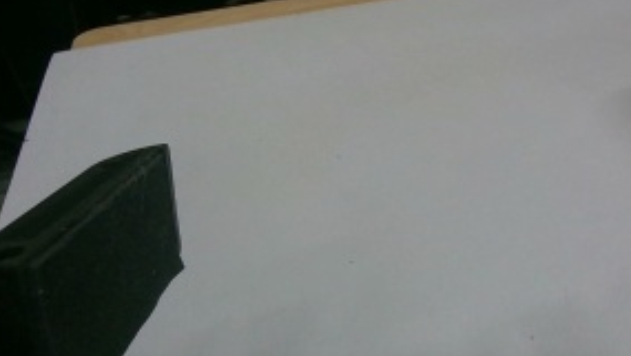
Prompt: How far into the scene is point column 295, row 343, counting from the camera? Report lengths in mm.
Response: 185 mm.

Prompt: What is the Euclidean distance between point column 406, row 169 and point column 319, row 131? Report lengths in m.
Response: 0.061 m.

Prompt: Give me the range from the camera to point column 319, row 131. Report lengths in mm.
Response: 287 mm.

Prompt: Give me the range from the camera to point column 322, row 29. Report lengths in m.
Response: 0.400 m.

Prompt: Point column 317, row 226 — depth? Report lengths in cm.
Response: 22.9 cm.

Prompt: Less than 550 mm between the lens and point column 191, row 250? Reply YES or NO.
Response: YES.

